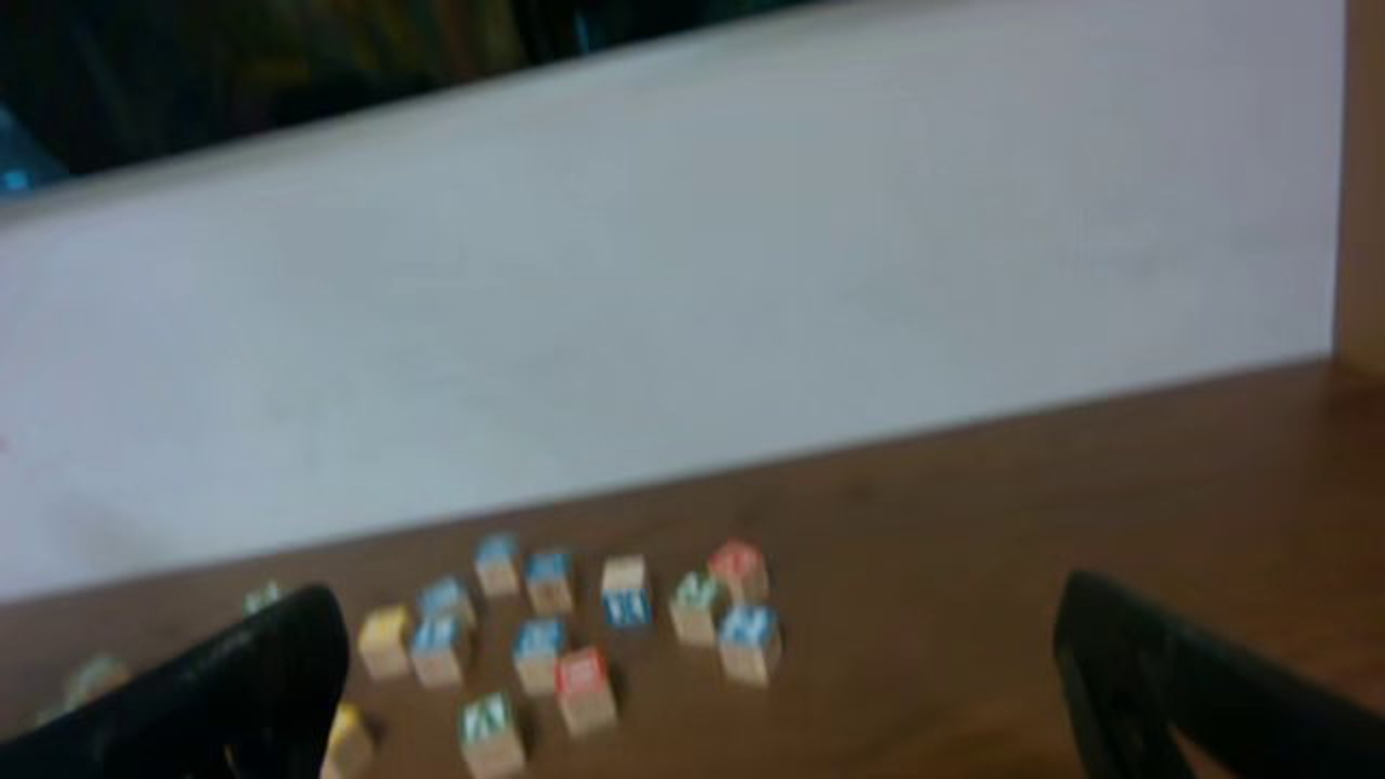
> Tell me if the plain-faced cube at (747, 639) would slide into a 0.08 m opening without touching the sides. Reply YES or NO.
YES
> distance from camera to the plain-faced cube at (747, 639) (m)? Answer in a sentence.
From where the picture was taken, the plain-faced cube at (747, 639) is about 0.424 m away.
